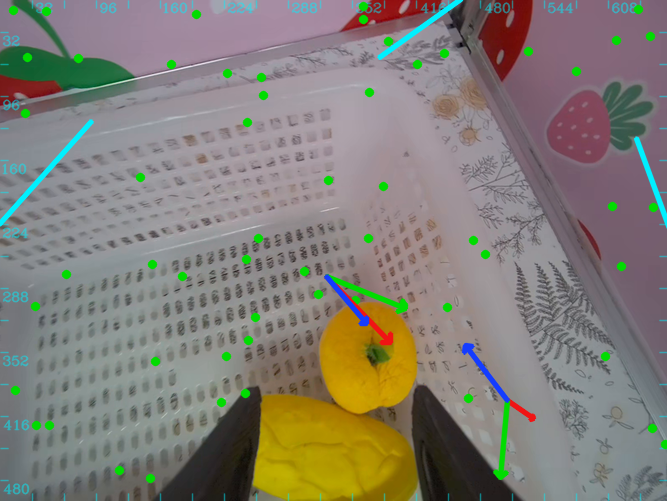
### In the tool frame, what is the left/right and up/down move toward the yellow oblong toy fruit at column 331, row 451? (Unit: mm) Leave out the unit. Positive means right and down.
[-1, 80]

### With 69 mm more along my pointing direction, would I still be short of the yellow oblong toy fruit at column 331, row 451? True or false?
False.

